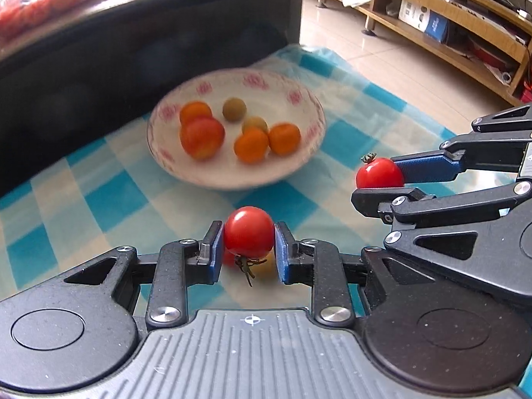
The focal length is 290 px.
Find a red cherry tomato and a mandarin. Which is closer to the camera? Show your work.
Red cherry tomato: pixel (249, 228), depth: about 13.4 cm
Mandarin: pixel (283, 135), depth: about 25.8 cm
Compare the depths: 13.4 < 25.8
Closer: red cherry tomato
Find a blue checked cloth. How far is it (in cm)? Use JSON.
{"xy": [105, 196], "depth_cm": 25.3}
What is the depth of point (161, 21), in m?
0.277
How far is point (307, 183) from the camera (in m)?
0.260
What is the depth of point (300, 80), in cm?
36.3
